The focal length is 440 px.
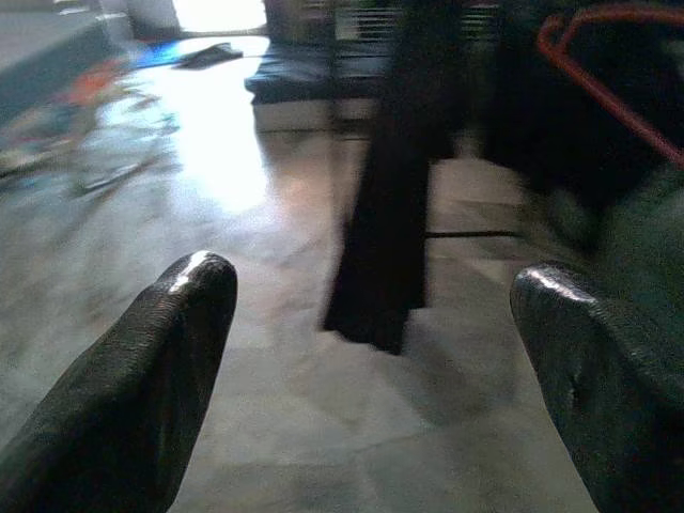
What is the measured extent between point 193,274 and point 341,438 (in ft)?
2.790

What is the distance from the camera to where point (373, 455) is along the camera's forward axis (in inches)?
32.77

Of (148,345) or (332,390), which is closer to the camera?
(148,345)

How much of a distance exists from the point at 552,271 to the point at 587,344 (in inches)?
0.86

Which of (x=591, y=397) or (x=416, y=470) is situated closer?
(x=591, y=397)

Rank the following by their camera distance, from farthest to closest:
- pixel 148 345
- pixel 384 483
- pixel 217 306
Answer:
pixel 384 483 → pixel 217 306 → pixel 148 345

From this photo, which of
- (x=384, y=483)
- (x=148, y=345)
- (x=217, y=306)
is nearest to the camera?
(x=148, y=345)

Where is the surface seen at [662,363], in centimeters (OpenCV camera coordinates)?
(4.5, 1.6, 6.1)

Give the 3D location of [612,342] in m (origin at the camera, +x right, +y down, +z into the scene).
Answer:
(0.041, 0.014, 0.066)

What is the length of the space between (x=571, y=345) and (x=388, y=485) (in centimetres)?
83.7

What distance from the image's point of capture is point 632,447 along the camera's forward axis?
0.062 metres

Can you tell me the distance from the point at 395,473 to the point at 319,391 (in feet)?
0.727

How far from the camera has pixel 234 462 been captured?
2.724 ft

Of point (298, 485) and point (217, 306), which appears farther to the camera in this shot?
point (298, 485)

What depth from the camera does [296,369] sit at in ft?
3.142

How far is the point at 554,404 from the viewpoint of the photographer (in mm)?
82

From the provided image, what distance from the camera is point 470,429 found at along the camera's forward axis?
0.864 m

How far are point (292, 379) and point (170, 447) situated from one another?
0.908 meters

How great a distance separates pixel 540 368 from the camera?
8.8 centimetres

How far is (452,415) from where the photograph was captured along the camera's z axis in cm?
88.1

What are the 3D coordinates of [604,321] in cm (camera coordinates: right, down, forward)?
(4.2, 1.1, 7.0)

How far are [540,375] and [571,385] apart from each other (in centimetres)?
1.1

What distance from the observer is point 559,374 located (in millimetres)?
81
